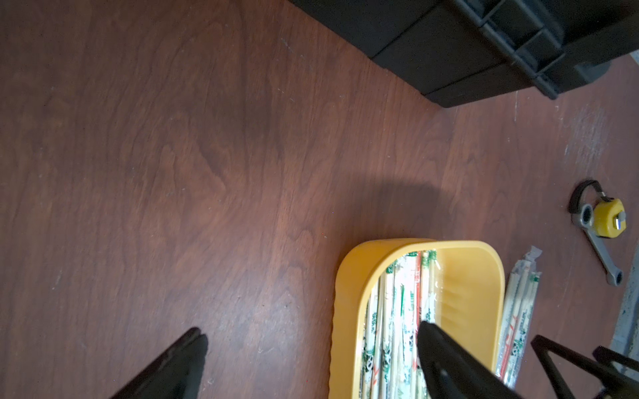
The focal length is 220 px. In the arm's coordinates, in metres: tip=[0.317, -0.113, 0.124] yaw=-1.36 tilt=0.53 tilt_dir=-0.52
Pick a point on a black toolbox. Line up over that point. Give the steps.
Black toolbox: pixel (469, 50)
Spot straight below the gripper: (269, 253)
Offset right in the image ≈ 0.132 m
Offset up in the image ≈ 0.147 m
Image right, in the arm's axes = (cos(yaw), sin(yaw)) = (cos(-1.36), sin(-1.36)) = (0.209, -0.978)
Image up, in the arm's axes = (-sin(yaw), cos(yaw)) = (0.978, 0.209)
Move = offset right × image right + offset up × image up = 0.132 × (0.209, -0.978) + 0.147 × (0.978, 0.209) = (0.171, -0.098) m
Target = tip + move = (0.317, -0.113) + (0.171, -0.098) = (0.488, -0.211) m
Length of the move = √(0.171² + (-0.098)²) = 0.197 m
Lined up to begin with (within 0.02 m)? 0.197 ≥ 0.02, so no
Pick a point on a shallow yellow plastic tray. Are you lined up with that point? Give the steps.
Shallow yellow plastic tray: pixel (469, 279)
Spot straight below the gripper: (269, 253)
Offset right in the image ≈ 0.204 m
Offset up in the image ≈ -0.039 m
Image right, in the arm's axes = (cos(yaw), sin(yaw)) = (cos(-1.36), sin(-1.36)) = (0.209, -0.978)
Image up, in the arm's axes = (-sin(yaw), cos(yaw)) = (0.978, 0.209)
Move = offset right × image right + offset up × image up = 0.204 × (0.209, -0.978) + (-0.039) × (0.978, 0.209) = (0.004, -0.208) m
Target = tip + move = (0.317, -0.113) + (0.004, -0.208) = (0.321, -0.321) m
Length of the move = √(0.004² + (-0.208)²) = 0.208 m
Lined up (within 0.02 m)? 0.208 ≥ 0.02, so no
